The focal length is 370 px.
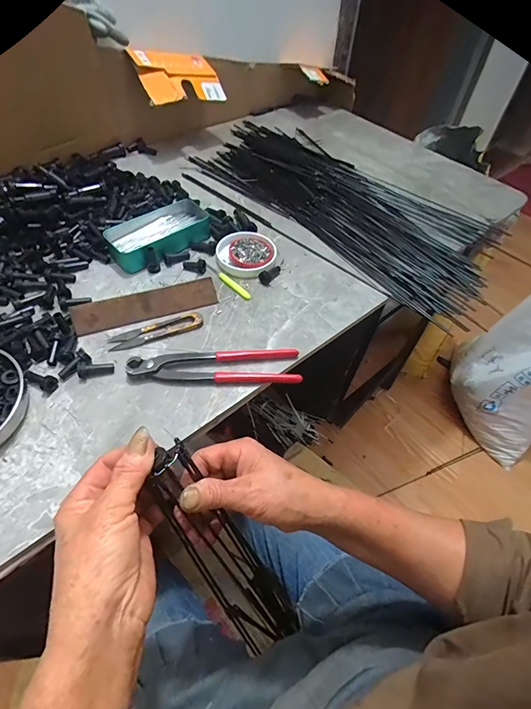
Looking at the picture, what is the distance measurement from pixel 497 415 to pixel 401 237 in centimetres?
86.3

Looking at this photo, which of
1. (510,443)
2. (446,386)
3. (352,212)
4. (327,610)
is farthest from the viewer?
(446,386)

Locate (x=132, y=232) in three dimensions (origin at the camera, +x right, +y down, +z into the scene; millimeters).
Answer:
(-207, -189, 574)

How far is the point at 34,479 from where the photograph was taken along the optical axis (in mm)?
355

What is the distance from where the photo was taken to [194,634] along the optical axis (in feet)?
1.521

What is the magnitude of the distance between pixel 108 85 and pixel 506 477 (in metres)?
1.587

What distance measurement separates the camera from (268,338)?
47.3 cm

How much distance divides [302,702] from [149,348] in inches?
15.81

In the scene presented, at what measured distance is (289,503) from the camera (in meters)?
0.291

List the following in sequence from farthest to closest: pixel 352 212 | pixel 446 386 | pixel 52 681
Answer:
pixel 446 386 > pixel 352 212 > pixel 52 681

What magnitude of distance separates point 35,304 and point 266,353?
0.312 metres

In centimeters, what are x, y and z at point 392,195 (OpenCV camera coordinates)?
(23.5, -29.5, 68.2)

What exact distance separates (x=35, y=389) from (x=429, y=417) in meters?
1.295

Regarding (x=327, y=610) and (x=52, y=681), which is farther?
(x=327, y=610)

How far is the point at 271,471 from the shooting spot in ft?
0.984

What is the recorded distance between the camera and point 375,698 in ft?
0.835

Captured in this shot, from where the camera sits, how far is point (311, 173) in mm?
702

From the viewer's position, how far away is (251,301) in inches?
20.20

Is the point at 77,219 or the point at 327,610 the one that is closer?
the point at 327,610

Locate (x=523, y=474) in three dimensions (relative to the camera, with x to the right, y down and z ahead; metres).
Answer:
(0.897, 0.417, 1.278)

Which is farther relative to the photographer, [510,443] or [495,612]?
[510,443]

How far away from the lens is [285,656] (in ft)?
1.458

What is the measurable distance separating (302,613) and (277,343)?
0.355 metres
